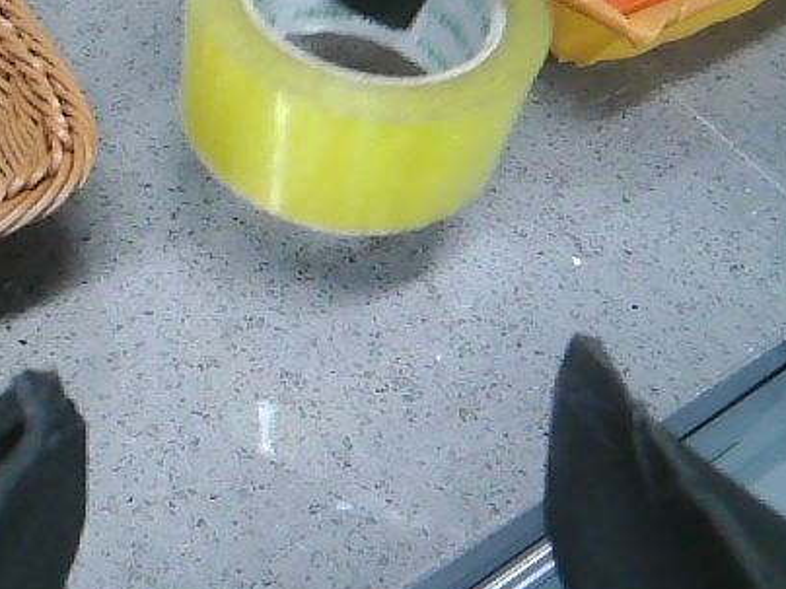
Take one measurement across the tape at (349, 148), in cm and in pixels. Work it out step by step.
Physical size ≈ 10.3 cm
Opposite edges: (189, 4), (510, 128)
Size in pixels = √((510 − 189)² + (128 − 4)²) = 344 px
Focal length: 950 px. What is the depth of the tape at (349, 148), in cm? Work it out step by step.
Depth = focal length × physical size / size in pixels = 950 × 10.3 / 344 = 28.4 cm
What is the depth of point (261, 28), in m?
0.272
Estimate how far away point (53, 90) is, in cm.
29.8
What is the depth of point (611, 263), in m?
0.372
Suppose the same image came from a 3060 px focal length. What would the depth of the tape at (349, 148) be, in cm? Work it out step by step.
Depth = focal length × physical size / size in pixels = 3060 × 10.3 / 344 = 91.6 cm
